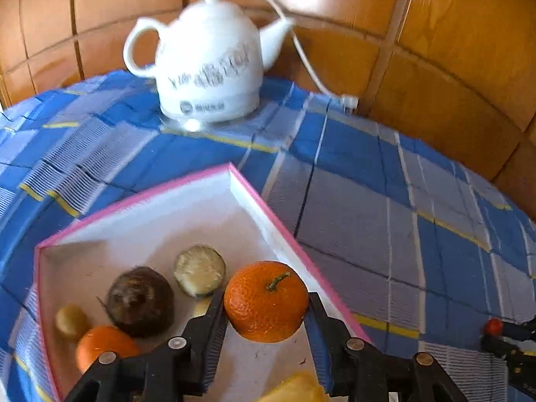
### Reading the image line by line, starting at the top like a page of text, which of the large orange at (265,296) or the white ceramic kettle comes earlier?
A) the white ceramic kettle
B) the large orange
A)

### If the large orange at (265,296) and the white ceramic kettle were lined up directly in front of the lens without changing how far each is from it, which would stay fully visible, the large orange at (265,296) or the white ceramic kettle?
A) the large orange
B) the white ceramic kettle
A)

